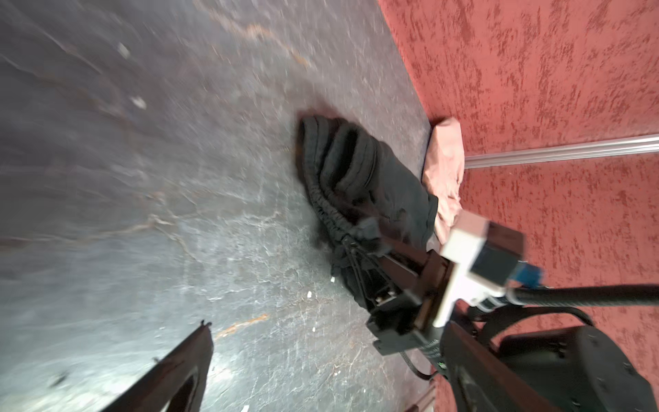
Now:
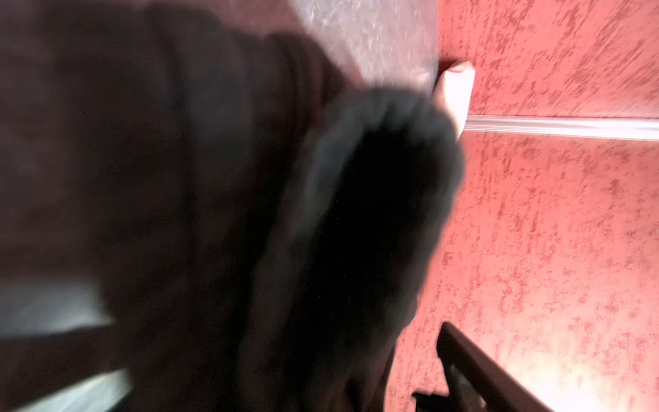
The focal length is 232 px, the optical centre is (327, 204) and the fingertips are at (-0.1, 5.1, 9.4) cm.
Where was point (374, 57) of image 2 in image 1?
[366, 126]
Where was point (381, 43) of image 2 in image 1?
[368, 119]
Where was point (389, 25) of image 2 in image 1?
[372, 109]
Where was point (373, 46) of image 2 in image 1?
[363, 121]
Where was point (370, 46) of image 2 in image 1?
[361, 121]
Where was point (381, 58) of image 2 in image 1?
[370, 126]
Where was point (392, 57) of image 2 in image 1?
[378, 124]
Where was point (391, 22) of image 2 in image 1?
[373, 108]
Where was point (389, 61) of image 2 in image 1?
[376, 127]
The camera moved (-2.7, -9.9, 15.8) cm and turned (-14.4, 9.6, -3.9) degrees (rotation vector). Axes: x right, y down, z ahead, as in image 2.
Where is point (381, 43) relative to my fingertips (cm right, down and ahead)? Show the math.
Match in image 1: (368, 119)
Lens distortion: small
Without the rotation = (368, 119) rotated by (14.4, -9.6, 3.9) degrees = (340, 49)
Parallax in x = 340 − 381 = -41 px
Pixels from centre = 340 − 327 = 13 px
Depth = (focal length × move right − pixels from centre × move ahead) / parallax = (232 × (-2.7) − 13 × 15.8) / (-41) = (-626.4 − 205.4) / (-41) = -831.8 / (-41) = 20.3 cm
Right of the camera ≈ 4.8 cm
Down from the camera ≈ -13.2 cm
Offset = (right, down, depth) − fingertips = (4.8, -13.2, 20.3) − (-0.1, 5.1, 9.4) = (4.9, -18.3, 10.9) cm
Between the fingers? no
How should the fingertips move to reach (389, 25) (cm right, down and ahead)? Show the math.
Match in image 1: (372, 109)
Lens distortion: small
Without the rotation = (372, 109) rotated by (14.4, -9.6, 3.9) degrees = (345, 37)
Parallax in x = 345 − 389 = -44 px
Pixels from centre = 345 − 327 = 18 px
Depth = (focal length × move right − pixels from centre × move ahead) / parallax = (232 × (-2.7) − 18 × 15.8) / (-44) = (-626.4 − 284.4) / (-44) = -910.8 / (-44) = 20.7 cm
Right of the camera ≈ 5.6 cm
Down from the camera ≈ -15.0 cm
Offset = (right, down, depth) − fingertips = (5.6, -15.0, 20.7) − (-0.1, 5.1, 9.4) = (5.7, -20.1, 11.3) cm
Between the fingers? no
